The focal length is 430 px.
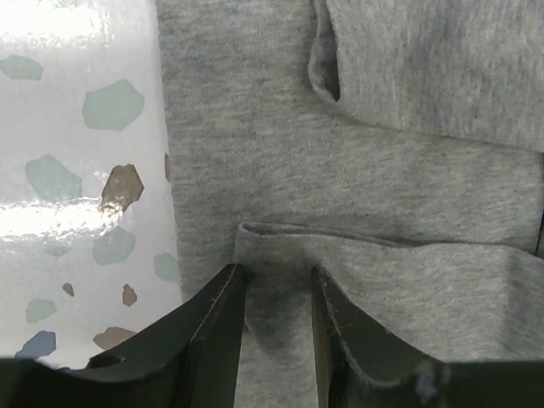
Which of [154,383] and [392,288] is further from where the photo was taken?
[392,288]

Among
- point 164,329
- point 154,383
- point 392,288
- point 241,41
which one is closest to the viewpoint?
point 154,383

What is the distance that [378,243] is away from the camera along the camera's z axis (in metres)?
0.15

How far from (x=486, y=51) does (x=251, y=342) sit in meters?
0.13

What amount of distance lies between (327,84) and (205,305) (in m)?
0.07

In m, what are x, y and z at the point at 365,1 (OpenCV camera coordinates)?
(0.028, -0.060, 0.124)

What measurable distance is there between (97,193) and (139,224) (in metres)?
0.02

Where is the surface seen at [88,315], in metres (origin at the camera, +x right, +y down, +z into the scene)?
(-0.066, 0.040, 0.156)

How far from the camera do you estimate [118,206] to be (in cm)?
14.7

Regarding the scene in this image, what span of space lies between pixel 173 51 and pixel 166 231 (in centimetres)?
6.0

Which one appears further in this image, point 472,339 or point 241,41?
point 472,339

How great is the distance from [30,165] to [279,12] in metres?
0.09

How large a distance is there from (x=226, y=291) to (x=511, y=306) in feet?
0.38

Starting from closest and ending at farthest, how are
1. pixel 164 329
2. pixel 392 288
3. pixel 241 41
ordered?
pixel 164 329 → pixel 241 41 → pixel 392 288

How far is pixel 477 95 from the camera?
0.13m

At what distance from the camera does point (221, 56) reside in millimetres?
127

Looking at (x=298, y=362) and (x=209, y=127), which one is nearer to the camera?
(x=209, y=127)

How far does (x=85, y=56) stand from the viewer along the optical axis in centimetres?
13.2

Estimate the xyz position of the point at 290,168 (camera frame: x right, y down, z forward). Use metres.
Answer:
(0.006, -0.012, 0.141)

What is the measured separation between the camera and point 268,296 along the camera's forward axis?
14.9 centimetres

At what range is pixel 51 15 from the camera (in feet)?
0.42

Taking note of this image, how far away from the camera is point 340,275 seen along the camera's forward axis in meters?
0.15

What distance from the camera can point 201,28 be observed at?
124 mm
